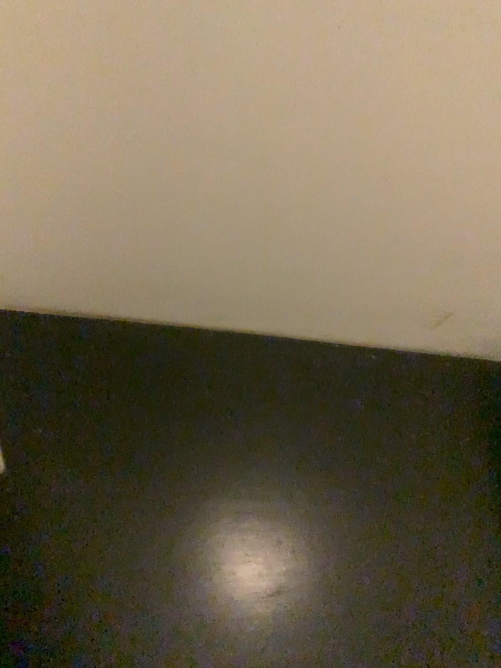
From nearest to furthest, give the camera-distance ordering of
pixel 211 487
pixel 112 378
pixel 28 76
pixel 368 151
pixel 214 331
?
pixel 28 76 < pixel 368 151 < pixel 211 487 < pixel 112 378 < pixel 214 331

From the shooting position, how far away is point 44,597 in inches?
38.5

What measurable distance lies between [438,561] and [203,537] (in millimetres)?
517

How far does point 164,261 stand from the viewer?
3.68 feet

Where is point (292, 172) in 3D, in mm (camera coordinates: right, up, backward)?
(72, 261, -926)

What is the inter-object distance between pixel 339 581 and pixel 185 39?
1012mm

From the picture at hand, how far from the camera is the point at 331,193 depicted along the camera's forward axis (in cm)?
97

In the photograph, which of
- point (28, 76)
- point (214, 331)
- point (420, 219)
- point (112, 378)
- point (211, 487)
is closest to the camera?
point (28, 76)

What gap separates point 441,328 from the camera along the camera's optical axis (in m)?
1.38

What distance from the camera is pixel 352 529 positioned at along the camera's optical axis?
3.87 ft

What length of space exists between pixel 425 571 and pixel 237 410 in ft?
1.73

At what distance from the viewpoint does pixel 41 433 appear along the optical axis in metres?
1.12

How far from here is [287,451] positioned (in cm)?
124

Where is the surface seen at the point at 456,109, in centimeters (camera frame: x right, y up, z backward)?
(31, 33, -83)

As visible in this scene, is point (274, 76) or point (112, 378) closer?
point (274, 76)

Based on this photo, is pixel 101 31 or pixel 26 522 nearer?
pixel 101 31

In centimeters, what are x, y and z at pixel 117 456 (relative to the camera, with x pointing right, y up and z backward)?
(-27, -27, -114)

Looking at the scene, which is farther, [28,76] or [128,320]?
[128,320]

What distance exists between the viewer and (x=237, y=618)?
104cm

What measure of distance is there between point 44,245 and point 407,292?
774 mm

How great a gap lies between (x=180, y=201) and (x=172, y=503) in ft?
1.96

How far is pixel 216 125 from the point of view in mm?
840

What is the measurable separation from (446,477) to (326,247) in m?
0.63
